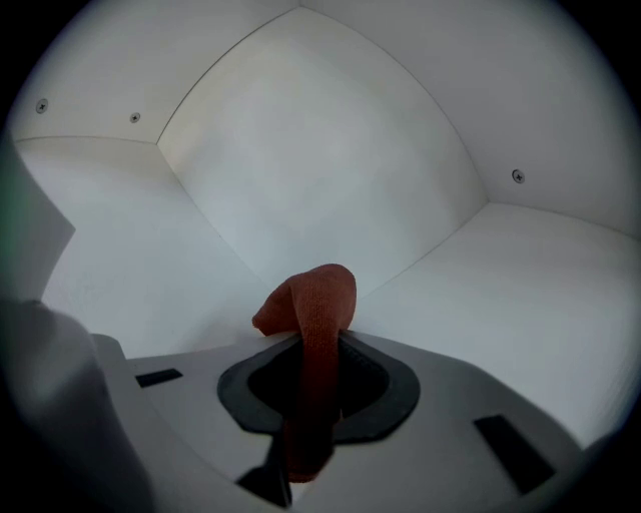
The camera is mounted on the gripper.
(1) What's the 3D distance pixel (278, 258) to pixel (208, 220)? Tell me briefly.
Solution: Roughly 4.3 inches in a straight line.
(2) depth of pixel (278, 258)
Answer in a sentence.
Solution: That's 7.1 inches.
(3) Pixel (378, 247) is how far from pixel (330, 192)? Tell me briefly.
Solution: About 3.2 inches, straight-line.
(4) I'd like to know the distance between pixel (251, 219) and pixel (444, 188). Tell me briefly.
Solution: Around 8.8 inches, point to point.
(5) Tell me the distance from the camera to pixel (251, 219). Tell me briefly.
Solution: 6.5 inches from the camera.
